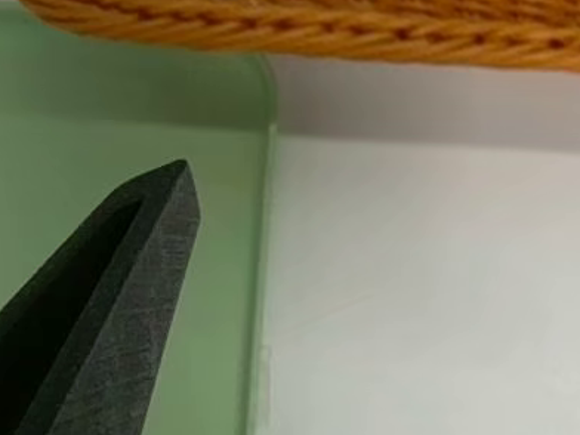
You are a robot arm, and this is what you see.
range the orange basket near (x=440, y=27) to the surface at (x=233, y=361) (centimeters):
15.5
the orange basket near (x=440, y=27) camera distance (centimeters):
31.3
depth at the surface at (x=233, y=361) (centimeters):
38.4
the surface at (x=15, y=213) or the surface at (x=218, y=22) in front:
surface at (x=218, y=22)
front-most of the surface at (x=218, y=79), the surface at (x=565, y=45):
surface at (x=565, y=45)
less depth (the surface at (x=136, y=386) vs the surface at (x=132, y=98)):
surface at (x=136, y=386)
